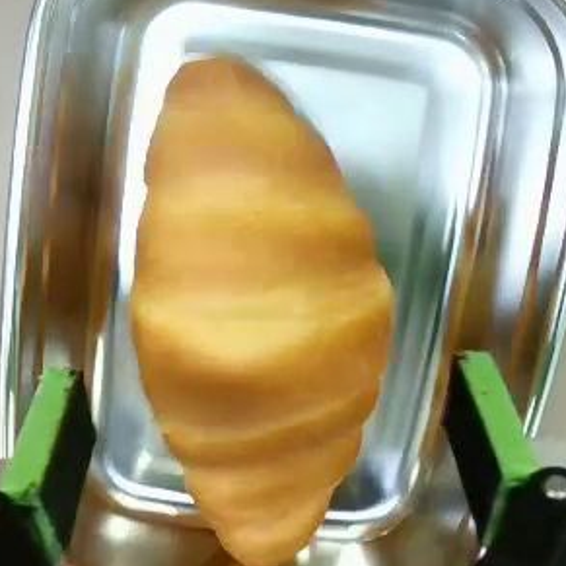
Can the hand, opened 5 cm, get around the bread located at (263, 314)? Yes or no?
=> No.
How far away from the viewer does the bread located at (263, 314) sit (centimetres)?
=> Its depth is about 15.4 cm.
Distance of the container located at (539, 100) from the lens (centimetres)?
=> Roughly 16.2 cm from the viewpoint.
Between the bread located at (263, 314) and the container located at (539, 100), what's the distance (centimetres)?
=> Roughly 8.6 cm.
